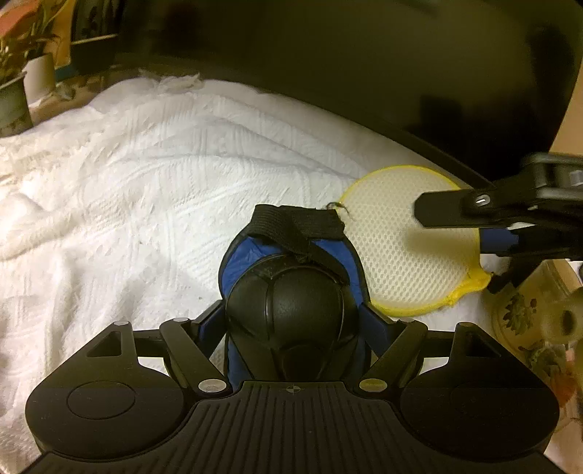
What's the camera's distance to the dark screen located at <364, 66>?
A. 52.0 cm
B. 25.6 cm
B
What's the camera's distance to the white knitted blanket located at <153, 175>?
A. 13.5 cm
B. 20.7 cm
B
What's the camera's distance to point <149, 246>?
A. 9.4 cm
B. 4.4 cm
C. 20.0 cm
C
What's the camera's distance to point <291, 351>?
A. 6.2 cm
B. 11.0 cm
B
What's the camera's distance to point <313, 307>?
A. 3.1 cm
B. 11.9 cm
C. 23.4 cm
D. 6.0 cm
B
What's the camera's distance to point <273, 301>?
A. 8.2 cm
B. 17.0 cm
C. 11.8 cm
C
